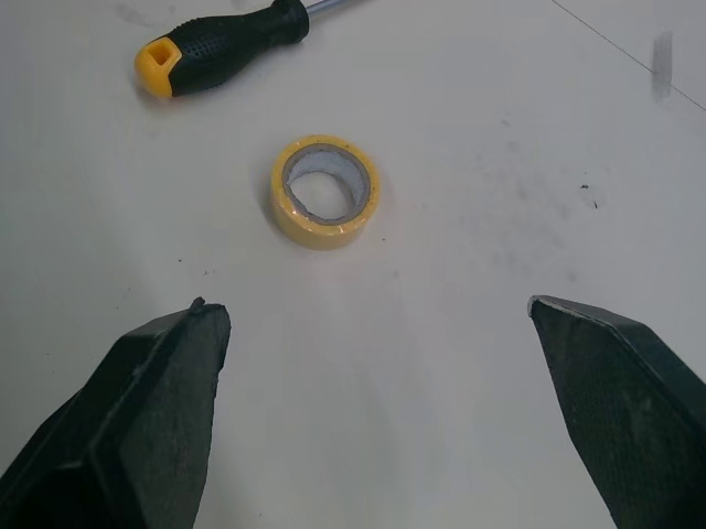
the screwdriver handle seen at column 214, row 50 z distance from camera (millimetres): 183
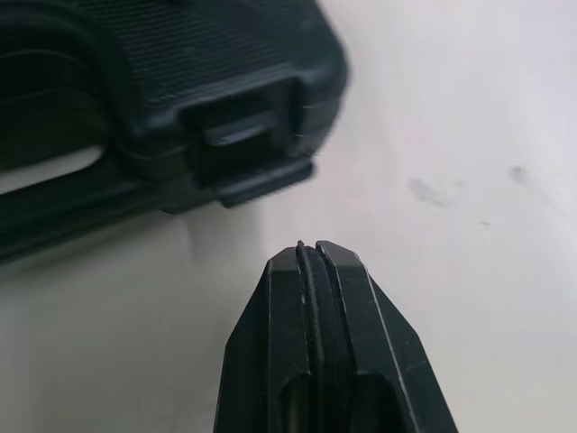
the side latch seen at column 249, row 136 z distance from camera (millimetres): 85
